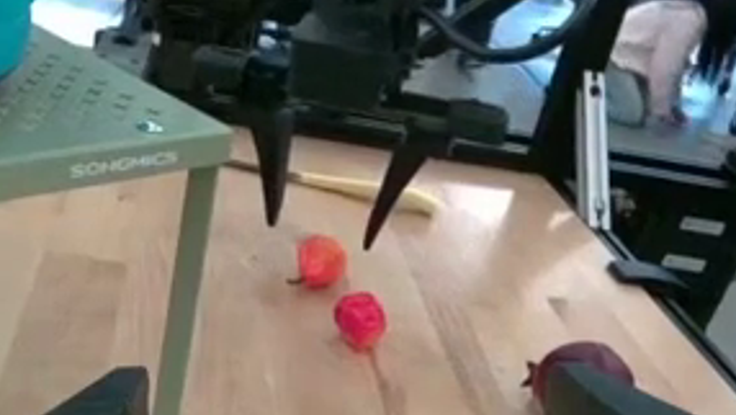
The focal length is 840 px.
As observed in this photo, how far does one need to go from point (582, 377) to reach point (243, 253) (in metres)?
0.446

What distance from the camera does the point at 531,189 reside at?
0.789 metres

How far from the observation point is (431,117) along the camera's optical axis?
1.566 feet

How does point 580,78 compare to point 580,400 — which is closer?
point 580,400

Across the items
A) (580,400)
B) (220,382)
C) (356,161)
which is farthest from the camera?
(356,161)

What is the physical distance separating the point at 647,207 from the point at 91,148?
28.67 inches

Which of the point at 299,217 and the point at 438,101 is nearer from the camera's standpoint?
the point at 438,101

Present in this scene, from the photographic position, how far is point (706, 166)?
92.6 centimetres

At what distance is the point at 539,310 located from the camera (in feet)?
1.855

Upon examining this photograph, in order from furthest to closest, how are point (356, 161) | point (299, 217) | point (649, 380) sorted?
point (356, 161) → point (299, 217) → point (649, 380)

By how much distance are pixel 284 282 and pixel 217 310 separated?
6.0 cm

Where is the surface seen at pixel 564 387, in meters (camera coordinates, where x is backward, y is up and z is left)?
(-0.104, -0.022, -0.024)

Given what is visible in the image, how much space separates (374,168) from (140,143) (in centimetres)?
49.5

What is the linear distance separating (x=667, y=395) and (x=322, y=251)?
220 millimetres

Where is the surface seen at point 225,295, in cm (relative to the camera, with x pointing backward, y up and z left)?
(-48.5, -5.2, 8.5)

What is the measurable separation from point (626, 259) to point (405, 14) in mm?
338

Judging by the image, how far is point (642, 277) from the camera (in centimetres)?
65.0

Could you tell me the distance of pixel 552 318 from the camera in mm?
562

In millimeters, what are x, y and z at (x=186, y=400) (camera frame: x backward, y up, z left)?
(-387, -92, 87)

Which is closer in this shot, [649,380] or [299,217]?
[649,380]

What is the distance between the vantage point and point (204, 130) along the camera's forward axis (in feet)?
0.924

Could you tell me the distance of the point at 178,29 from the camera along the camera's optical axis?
75.0 cm

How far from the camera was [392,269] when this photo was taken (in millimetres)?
568
